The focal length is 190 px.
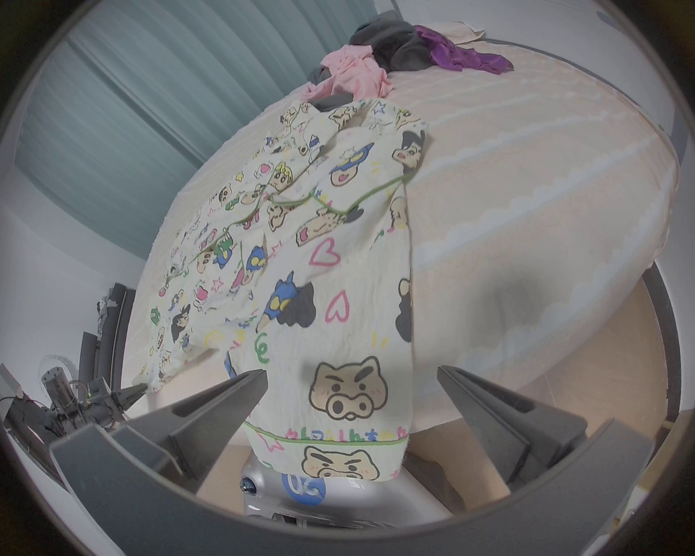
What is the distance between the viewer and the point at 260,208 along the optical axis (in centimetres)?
23.7

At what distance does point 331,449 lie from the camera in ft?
0.31

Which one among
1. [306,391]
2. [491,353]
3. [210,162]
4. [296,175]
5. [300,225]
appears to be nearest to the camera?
[491,353]

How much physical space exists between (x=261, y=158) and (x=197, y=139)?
4.721ft

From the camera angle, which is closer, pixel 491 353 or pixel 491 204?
pixel 491 353

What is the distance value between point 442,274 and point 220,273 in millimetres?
253

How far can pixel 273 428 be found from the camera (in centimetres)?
11.1

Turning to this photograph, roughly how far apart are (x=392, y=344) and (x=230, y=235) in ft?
0.86

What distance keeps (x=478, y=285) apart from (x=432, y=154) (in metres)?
0.14

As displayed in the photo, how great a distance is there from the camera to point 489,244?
10.3 centimetres

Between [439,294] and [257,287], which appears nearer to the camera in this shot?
[439,294]

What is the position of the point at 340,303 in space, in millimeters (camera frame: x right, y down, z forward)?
(-4, 16, 122)

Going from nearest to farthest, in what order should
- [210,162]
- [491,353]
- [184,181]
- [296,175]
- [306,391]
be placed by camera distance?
1. [491,353]
2. [306,391]
3. [296,175]
4. [210,162]
5. [184,181]

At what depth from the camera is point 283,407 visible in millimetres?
111

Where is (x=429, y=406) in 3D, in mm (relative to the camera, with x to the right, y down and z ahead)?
(45, 70, 85)

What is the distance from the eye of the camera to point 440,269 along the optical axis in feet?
0.37

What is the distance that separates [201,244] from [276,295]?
27.3 centimetres

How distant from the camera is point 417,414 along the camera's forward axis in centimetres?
8.4

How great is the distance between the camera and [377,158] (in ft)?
0.48

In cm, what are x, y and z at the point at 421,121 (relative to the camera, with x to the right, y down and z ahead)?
(8.2, -17.3, 16.1)

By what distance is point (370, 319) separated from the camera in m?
0.11

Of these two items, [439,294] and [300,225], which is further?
[300,225]

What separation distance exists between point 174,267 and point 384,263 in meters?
0.48
